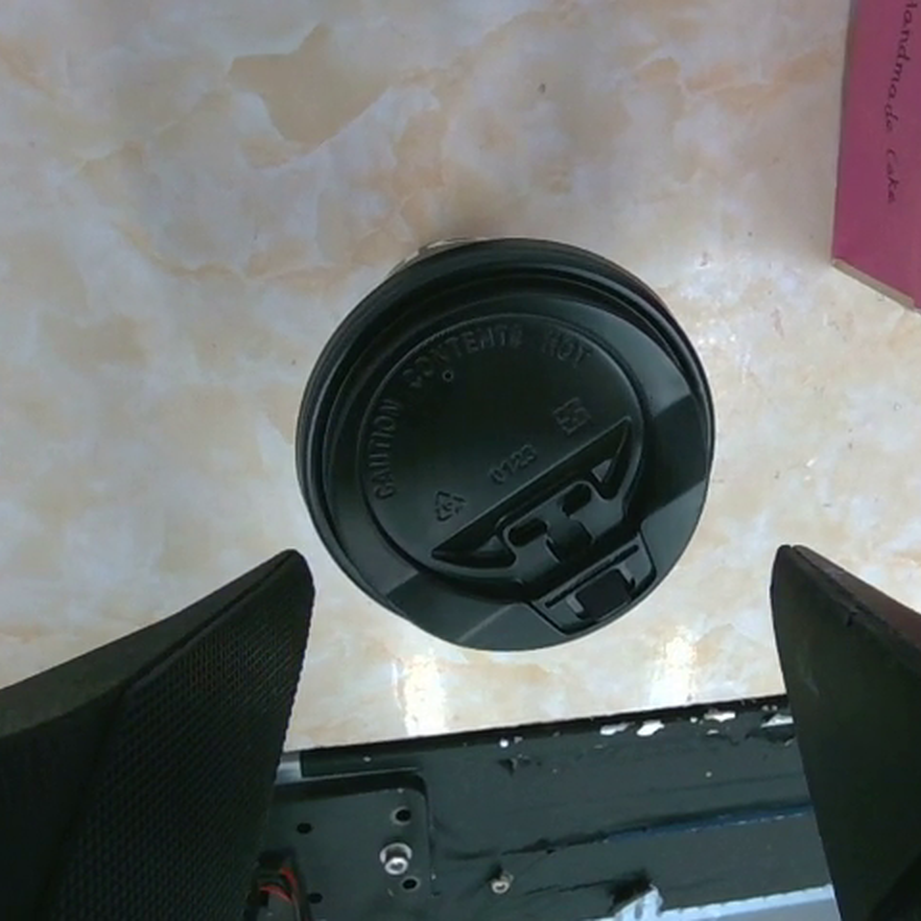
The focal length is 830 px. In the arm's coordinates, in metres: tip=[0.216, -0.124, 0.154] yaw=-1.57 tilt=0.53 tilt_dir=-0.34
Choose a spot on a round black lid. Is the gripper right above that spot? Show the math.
Round black lid: pixel (507, 426)
Going straight down, the gripper lands at: (520, 517)
Gap right in the image: about -0.003 m
Gap up in the image: about 0.019 m
Image right, in the arm's axes = (cos(yaw), sin(yaw)) = (cos(-1.57), sin(-1.57)) = (0.001, -1.000)
Image up, in the arm's axes = (-sin(yaw), cos(yaw)) = (1.000, 0.001)
Move = gap right * image right + gap up * image up = -0.003 * (0.001, -1.000) + 0.019 * (1.000, 0.001) = (0.019, 0.003) m
Goal = tip + move = (0.216, -0.124) + (0.019, 0.003) = (0.235, -0.121) m
Distance to move = sqrt(0.019^2 + 0.003^2) = 0.019 m
Lined up (within 0.02 m)? 0.019 < 0.02, so yes
